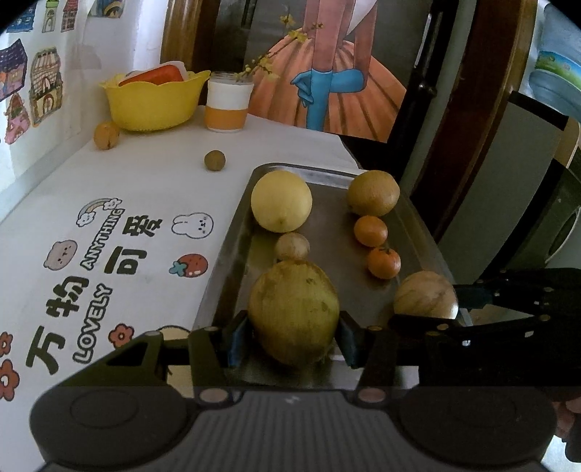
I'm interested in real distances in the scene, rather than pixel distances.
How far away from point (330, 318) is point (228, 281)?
3.39 inches

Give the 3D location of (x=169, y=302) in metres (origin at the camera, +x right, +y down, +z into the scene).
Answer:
(-0.086, 0.036, 0.171)

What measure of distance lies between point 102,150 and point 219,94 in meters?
0.217

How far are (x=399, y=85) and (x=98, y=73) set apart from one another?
0.940m

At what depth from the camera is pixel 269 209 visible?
0.747ft

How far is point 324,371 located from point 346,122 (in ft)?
2.993

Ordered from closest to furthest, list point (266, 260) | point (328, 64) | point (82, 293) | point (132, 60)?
point (82, 293) → point (266, 260) → point (132, 60) → point (328, 64)

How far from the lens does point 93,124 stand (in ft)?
1.132

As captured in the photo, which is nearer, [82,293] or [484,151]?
[82,293]

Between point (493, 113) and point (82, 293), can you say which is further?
point (493, 113)

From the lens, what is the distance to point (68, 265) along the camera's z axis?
0.547 ft

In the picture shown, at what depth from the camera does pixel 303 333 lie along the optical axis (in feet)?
0.412

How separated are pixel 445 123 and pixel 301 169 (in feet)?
2.640

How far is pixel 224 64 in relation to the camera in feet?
2.098

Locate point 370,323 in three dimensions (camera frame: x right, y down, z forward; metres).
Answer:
(0.058, 0.054, 0.190)

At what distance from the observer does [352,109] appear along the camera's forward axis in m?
0.840

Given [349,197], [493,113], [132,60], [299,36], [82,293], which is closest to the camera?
[82,293]

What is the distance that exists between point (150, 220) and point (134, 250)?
0.043 m

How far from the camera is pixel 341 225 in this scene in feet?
0.926

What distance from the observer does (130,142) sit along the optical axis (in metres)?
0.359

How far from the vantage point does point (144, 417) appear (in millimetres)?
46

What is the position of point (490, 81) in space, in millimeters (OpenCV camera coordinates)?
(626, -539, 547)

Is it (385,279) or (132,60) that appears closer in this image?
(385,279)
